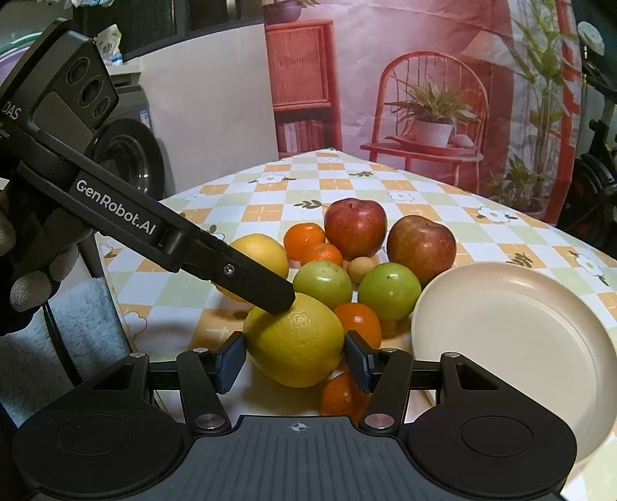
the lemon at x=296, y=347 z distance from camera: 13.0cm
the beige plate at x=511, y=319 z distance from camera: 19.3cm
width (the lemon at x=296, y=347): 4.8cm
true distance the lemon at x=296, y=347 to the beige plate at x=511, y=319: 19.5cm
